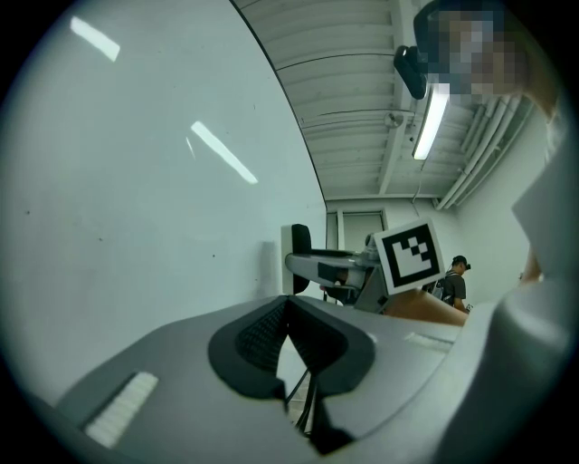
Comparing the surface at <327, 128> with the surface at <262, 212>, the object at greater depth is the surface at <327, 128>.
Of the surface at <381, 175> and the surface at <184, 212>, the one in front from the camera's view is the surface at <184, 212>.
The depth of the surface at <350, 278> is 147 mm.
